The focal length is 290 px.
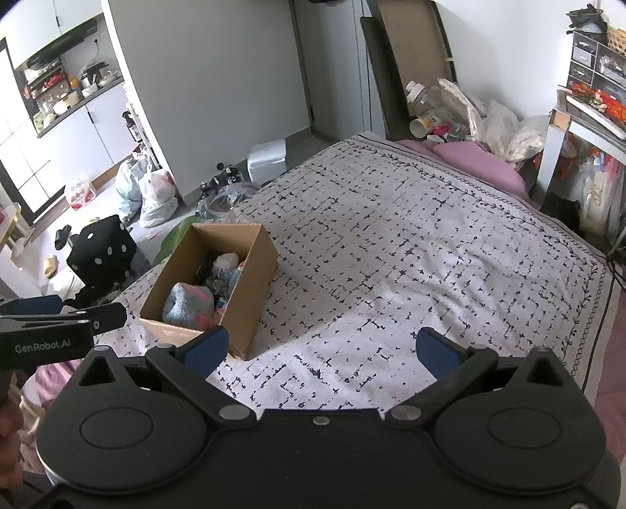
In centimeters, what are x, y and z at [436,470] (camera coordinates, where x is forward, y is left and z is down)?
(3.8, -2.0, 3.7)

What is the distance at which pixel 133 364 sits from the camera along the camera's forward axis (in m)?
0.072

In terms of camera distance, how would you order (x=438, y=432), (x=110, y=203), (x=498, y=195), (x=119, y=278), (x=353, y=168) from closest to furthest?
(x=438, y=432)
(x=498, y=195)
(x=353, y=168)
(x=119, y=278)
(x=110, y=203)

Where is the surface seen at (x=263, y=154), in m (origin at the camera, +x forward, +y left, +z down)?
(1.445, 0.302, -0.540)

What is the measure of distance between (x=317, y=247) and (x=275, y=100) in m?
1.326

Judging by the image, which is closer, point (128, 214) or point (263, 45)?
point (263, 45)

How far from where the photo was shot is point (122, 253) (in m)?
1.165

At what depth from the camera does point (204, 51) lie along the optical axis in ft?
3.482

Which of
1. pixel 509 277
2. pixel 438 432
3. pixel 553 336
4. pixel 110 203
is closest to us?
pixel 438 432

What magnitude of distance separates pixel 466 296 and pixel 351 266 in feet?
0.646

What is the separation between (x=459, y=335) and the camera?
1.201ft

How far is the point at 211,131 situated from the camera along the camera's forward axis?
4.437ft

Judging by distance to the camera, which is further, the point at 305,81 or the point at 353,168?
the point at 305,81

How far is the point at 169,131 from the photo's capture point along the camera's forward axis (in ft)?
3.927

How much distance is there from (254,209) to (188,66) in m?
1.035

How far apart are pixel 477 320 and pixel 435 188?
1.031ft

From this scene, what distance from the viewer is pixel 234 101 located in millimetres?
1339

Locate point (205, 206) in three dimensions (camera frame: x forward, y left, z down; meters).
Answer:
(1.238, 0.525, -0.234)

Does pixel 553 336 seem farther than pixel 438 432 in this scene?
Yes

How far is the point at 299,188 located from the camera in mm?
650

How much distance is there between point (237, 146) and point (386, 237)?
1285mm

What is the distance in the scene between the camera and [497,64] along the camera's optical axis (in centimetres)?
70.2

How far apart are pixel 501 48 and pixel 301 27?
3.572 feet
